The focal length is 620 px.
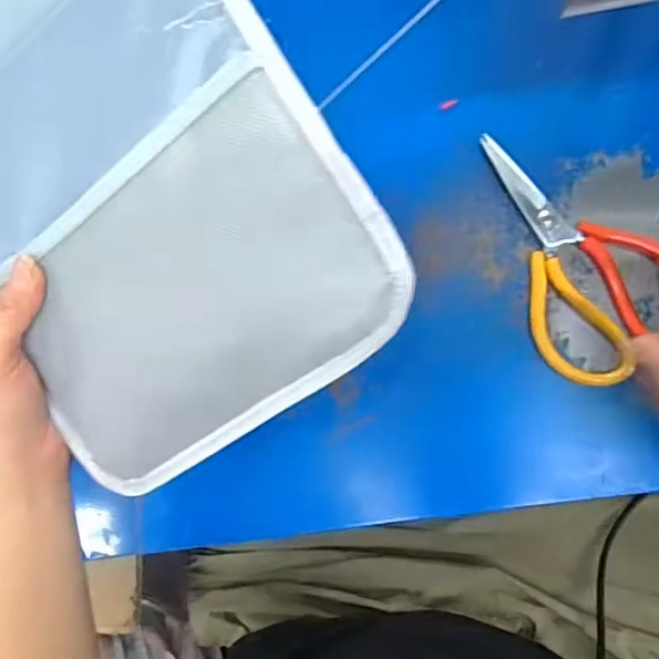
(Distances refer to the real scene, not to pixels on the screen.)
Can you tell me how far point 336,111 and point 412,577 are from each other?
1.189ft

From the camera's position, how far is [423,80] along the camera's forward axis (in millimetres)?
479

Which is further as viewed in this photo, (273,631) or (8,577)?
(273,631)

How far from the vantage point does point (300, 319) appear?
0.349m

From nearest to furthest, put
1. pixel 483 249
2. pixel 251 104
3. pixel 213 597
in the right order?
1. pixel 251 104
2. pixel 483 249
3. pixel 213 597

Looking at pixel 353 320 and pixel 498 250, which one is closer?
pixel 353 320

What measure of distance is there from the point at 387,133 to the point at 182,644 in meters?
0.528

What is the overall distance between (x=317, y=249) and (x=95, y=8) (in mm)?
171

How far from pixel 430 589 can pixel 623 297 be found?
26.4cm

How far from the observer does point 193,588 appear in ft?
1.857

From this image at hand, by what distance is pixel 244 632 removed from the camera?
522 mm

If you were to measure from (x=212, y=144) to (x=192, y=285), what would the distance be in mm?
76

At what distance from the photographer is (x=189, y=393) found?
0.369m

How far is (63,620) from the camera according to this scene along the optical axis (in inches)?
14.51

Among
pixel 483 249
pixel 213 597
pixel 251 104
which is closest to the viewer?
pixel 251 104

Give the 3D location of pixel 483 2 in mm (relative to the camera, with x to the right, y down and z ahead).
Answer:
(104, -217, 458)

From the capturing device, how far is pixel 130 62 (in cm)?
35.9

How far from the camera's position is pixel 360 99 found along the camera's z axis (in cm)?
47.4

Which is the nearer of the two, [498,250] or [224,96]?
[224,96]

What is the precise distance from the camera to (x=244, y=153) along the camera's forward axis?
0.341 metres

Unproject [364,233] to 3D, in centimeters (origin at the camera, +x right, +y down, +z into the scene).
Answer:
(1.8, -4.6, 32.8)

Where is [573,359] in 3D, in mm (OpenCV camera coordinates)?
(177, 25, 457)

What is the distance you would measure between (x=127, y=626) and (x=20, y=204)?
0.369 m
